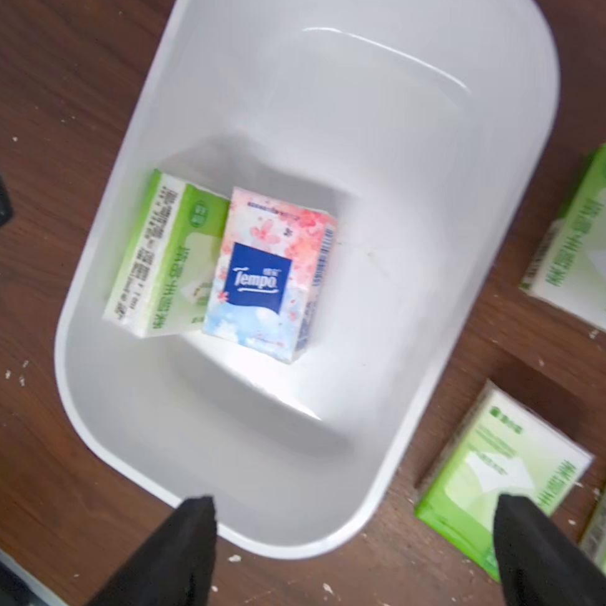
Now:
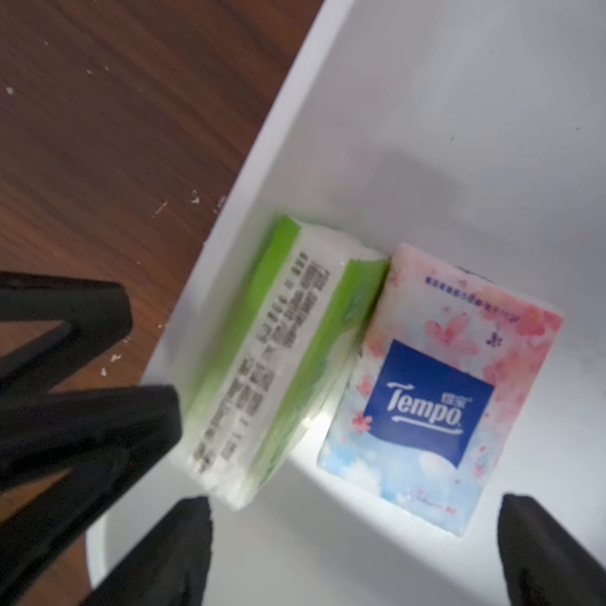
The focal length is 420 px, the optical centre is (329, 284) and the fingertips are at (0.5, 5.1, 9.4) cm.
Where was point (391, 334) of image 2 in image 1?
[233, 239]
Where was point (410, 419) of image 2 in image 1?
[248, 288]
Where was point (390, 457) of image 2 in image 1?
[240, 314]
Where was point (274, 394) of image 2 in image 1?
[155, 265]
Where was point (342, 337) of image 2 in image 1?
[196, 236]
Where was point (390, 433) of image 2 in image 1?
[238, 299]
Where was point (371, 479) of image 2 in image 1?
[231, 331]
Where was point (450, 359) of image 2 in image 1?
[266, 248]
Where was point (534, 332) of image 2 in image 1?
[309, 224]
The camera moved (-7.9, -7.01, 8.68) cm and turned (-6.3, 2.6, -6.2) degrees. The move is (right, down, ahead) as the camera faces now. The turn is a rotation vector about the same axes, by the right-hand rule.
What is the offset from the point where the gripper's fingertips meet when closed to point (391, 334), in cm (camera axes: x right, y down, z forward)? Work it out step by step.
Match in image 1: (233, 239)
Lens distortion: small
With the camera's turn undone = (233, 239) rotated by (6.3, -2.6, 6.2) degrees = (219, 179)
Parallax in x = 219 - 391 = -172 px
Pixels from centre = 219 - 329 = -110 px
Depth = (focal length * move right - pixels from centre * move ahead) / parallax = (420 * (-7.9) - (-110) * 8.68) / (-172) = (-3318 - (-954.8)) / (-172) = -2363.2 / (-172) = 13.7 cm
Right of the camera = (x - centre x) * depth / focal length = (391 - 329) * 13.7 / 420 = 2.0 cm
Down from the camera = (y - centre y) * depth / focal length = (334 - 284) * 13.7 / 420 = 1.6 cm
From the fingertips = (right, down, depth) - fingertips = (2.0, 1.6, 13.7) - (0.5, 5.1, 9.4) = (1.5, -3.5, 4.3) cm
If I closed now, would that point be between the fingertips? no
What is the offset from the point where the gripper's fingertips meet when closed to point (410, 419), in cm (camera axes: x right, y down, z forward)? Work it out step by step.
Match in image 1: (248, 288)
Lens distortion: small
With the camera's turn undone = (248, 288) rotated by (6.3, -2.6, 6.2) degrees = (230, 232)
Parallax in y = 232 - 419 = -187 px
Pixels from centre = 232 - 284 = -52 px
Depth = (focal length * move down - pixels from centre * move ahead) / parallax = (420 * (-7.01) - (-52) * 8.68) / (-187) = (-2944.2 - (-451.36)) / (-187) = -2492.84 / (-187) = 13.3 cm
Right of the camera: about 2.6 cm
Down from the camera: about 4.0 cm
From the fingertips = (right, down, depth) - fingertips = (2.6, 4.0, 13.3) - (0.5, 5.1, 9.4) = (2.1, -1.1, 3.9) cm
If I closed now, would that point be between the fingertips? no
